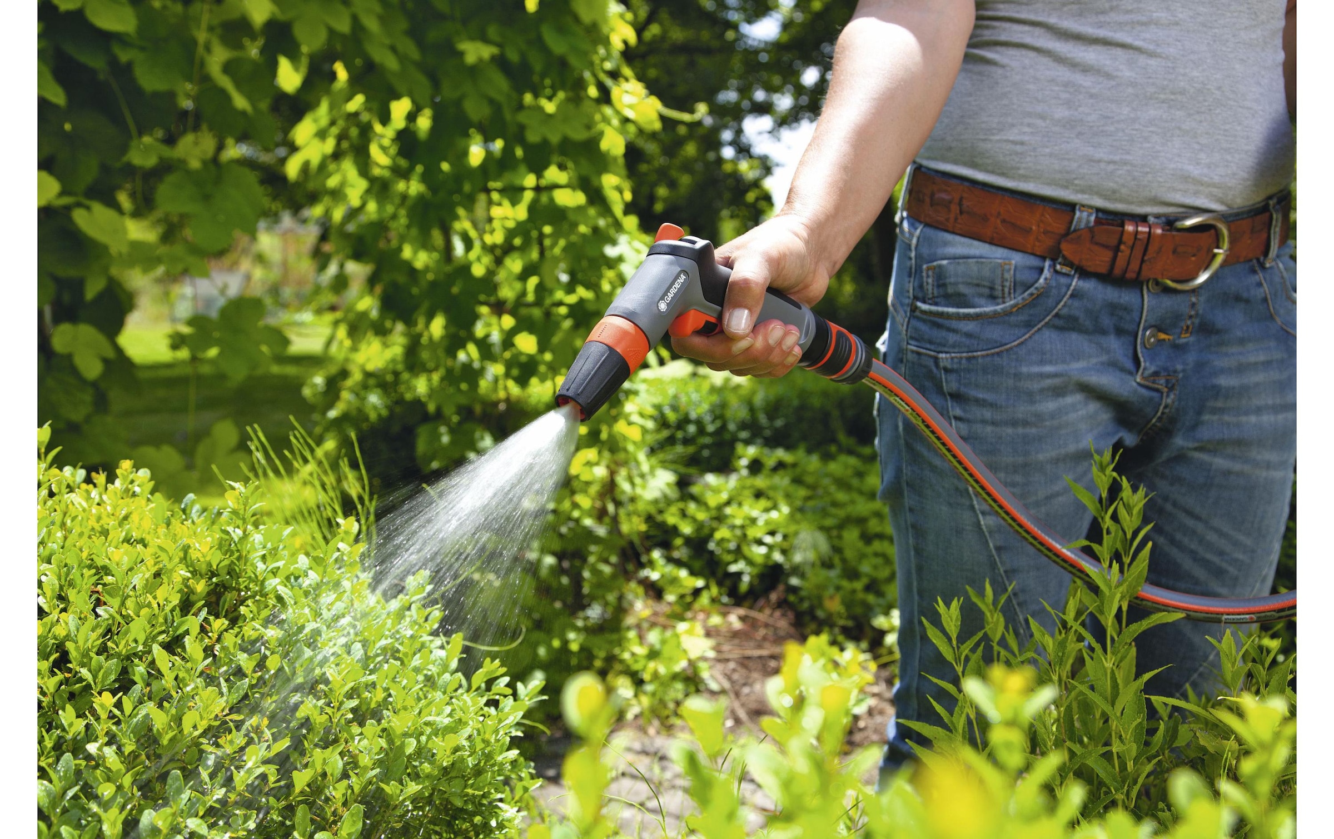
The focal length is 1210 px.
**Question:** Depth estimate for the brown leather belt, please. (in mm) Roughly is fine. Reply in plain English.
**Answer:** Seen from the camera, the brown leather belt lies at a depth of 1155 mm.

**Question:** Measure the width of the blue jeans from the image. (in mm) Roughly is fine. Reply in plain English.
**Answer:** For the blue jeans, the width is 431 mm.

**Question:** Work out how far the brown leather belt located at (1101, 238) is from the blue jeans located at (1045, 422). (in mm) Roughly is fine. Reply in plain English.
**Answer:** The blue jeans located at (1045, 422) lie at a distance from the brown leather belt located at (1101, 238) of about 183 mm.

